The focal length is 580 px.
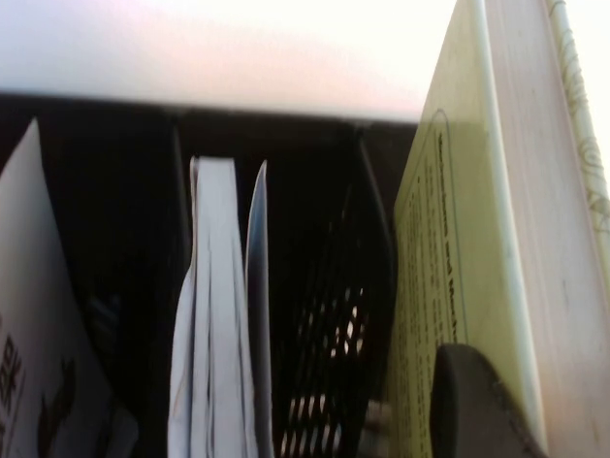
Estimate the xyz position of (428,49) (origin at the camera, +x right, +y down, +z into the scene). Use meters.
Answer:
(0.053, -0.077, 0.253)

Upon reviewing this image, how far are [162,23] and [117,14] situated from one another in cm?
1.6

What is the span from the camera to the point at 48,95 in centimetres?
23.2

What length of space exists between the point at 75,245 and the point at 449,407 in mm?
240

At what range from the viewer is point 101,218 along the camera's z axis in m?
0.277

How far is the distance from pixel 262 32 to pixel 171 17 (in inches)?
1.39

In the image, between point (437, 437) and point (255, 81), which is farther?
point (255, 81)

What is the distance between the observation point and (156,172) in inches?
10.28

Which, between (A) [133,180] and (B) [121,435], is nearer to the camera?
(A) [133,180]

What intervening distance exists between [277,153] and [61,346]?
0.141 meters

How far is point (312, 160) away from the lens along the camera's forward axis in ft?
0.893

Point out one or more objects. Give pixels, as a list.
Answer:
- book (451,248)

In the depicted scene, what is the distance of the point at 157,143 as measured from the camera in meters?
0.251

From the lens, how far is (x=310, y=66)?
0.816 ft

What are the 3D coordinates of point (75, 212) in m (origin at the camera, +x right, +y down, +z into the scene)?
(-0.106, -0.007, 0.271)

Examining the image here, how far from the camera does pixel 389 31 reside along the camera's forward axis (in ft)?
0.804

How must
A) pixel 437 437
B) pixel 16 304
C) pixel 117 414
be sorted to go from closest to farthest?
pixel 437 437
pixel 16 304
pixel 117 414

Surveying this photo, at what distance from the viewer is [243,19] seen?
23.1cm
